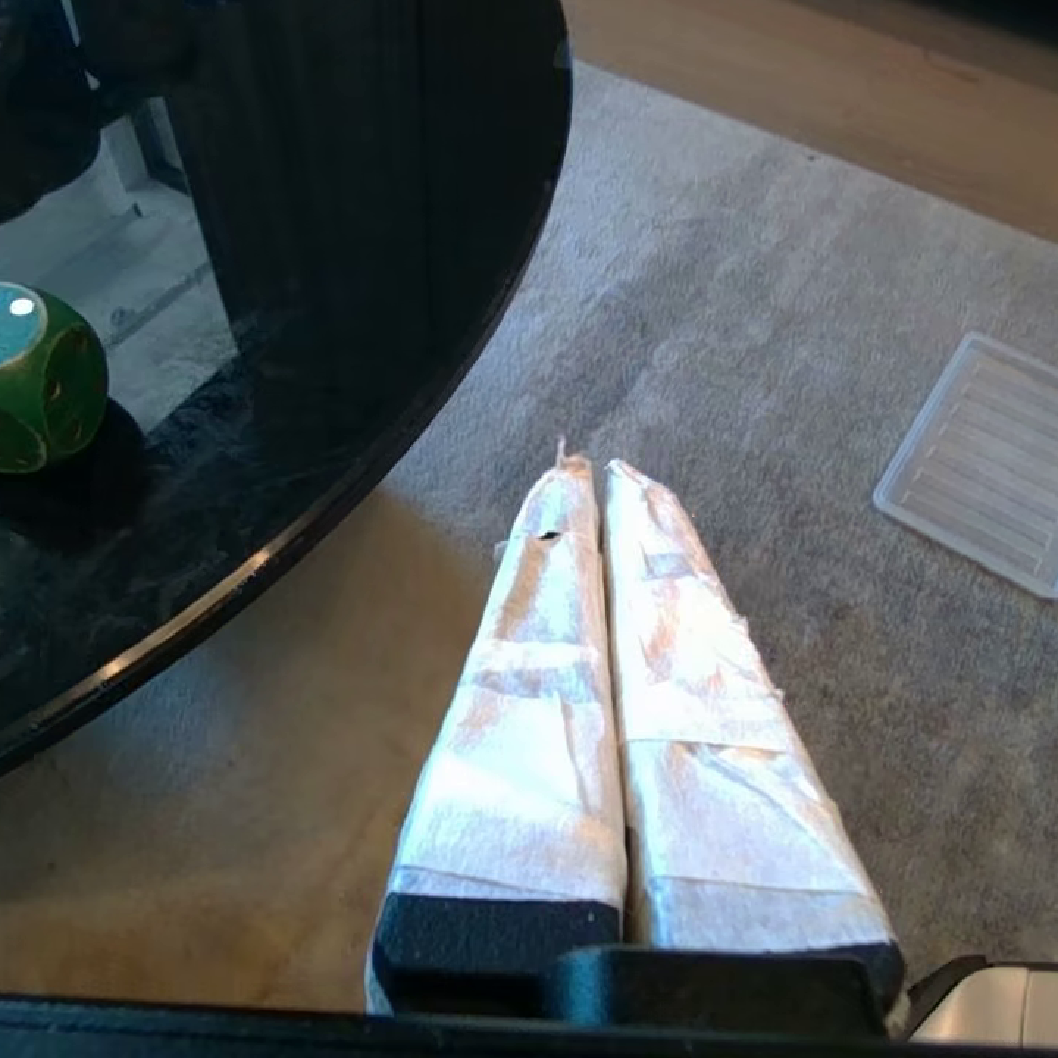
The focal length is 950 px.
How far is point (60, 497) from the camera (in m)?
0.350
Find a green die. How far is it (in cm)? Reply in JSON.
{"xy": [5, 354], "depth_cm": 31.6}
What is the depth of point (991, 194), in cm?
116.5
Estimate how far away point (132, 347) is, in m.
0.393
